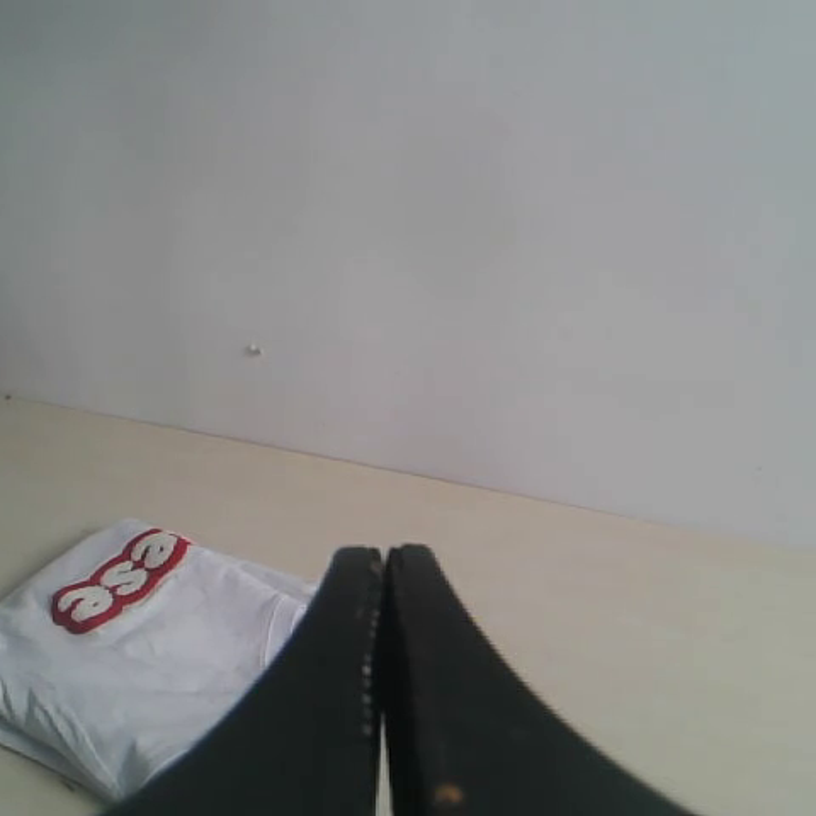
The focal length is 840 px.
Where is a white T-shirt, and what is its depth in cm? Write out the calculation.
Pixel: (111, 662)
Opposite edges: (41, 760), (157, 528)
Span in pixels = √((157 - 41)² + (760 - 528)²) = 259 px
Physical span ≈ 21.1 cm
Depth = focal length × physical span / span in pixels = 840 × 21.1 / 259 = 68.4 cm
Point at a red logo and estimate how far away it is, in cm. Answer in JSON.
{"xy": [133, 573], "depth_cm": 70.4}
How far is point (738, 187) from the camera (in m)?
0.654
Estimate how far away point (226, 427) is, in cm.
96.1
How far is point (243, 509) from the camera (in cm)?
85.6
